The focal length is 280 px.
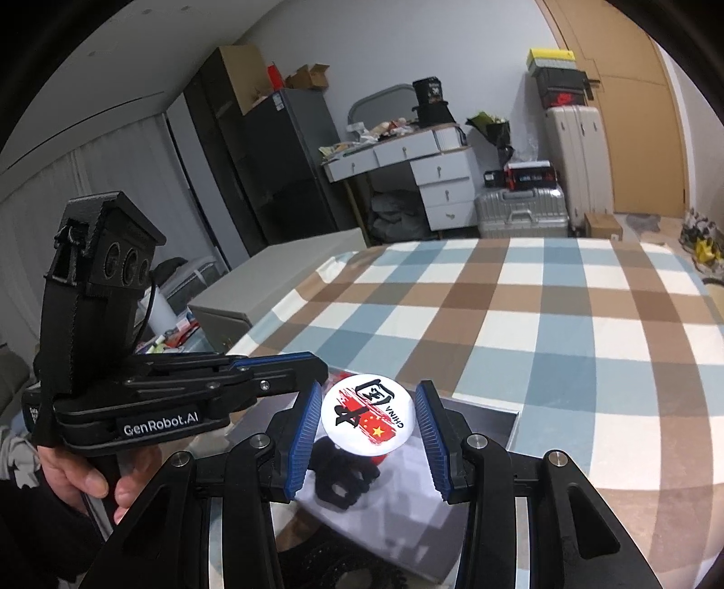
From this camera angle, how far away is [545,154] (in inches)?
54.29

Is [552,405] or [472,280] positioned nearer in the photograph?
[552,405]

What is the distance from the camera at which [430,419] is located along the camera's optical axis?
0.301 feet

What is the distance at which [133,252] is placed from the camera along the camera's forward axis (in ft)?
0.378

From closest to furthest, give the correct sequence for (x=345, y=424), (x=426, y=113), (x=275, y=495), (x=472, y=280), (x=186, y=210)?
(x=275, y=495) → (x=345, y=424) → (x=472, y=280) → (x=426, y=113) → (x=186, y=210)

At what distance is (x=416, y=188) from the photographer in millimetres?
1934

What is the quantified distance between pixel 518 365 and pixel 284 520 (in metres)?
0.242

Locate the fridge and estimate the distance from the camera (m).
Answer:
(281,168), 1.855 m

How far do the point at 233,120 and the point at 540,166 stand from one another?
7.793 ft

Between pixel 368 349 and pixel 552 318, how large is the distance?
8.45 inches

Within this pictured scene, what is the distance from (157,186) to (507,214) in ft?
11.234

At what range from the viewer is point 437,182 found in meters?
1.486

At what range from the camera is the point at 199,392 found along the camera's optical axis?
0.092 meters

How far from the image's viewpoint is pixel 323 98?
1783 mm

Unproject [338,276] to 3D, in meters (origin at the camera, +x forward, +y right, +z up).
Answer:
(0.553, -0.063, 0.077)

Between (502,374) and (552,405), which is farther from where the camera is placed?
(502,374)

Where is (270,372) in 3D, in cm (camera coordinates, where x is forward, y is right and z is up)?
(13.4, -5.0, -2.9)

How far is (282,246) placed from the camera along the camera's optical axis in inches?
31.69
